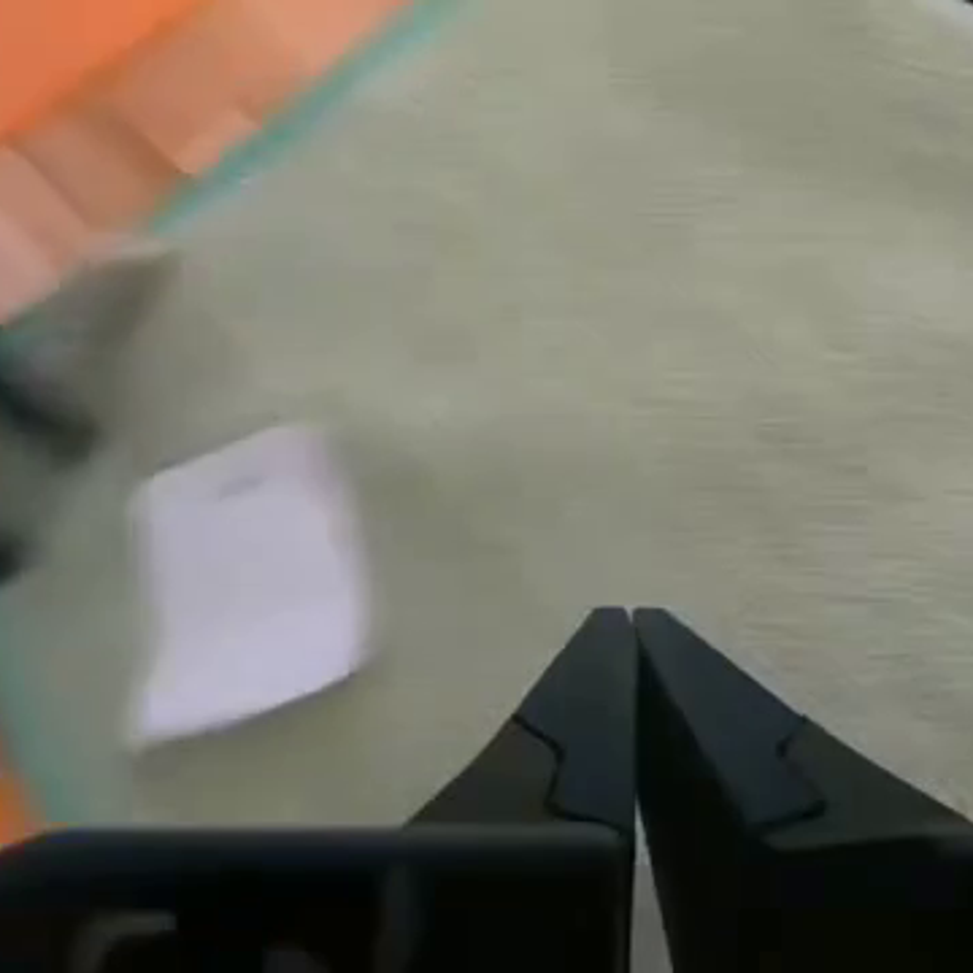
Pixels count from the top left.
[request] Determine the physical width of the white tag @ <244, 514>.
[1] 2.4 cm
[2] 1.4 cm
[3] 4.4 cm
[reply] [3] 4.4 cm
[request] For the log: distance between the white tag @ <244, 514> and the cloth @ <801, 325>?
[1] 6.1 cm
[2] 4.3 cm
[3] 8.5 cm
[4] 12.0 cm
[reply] [4] 12.0 cm
